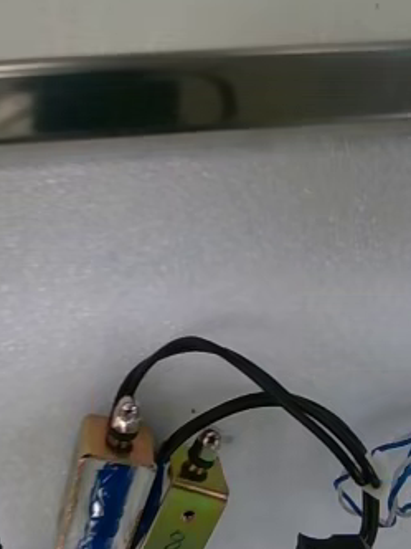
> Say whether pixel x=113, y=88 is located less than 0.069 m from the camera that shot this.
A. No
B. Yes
A
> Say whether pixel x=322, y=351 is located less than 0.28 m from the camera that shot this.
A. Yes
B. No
A
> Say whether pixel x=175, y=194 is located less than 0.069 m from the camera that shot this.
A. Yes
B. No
B
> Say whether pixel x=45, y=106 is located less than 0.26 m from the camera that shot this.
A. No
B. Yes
B
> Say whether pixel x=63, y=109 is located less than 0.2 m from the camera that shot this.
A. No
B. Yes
B
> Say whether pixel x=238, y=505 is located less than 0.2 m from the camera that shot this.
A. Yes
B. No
A
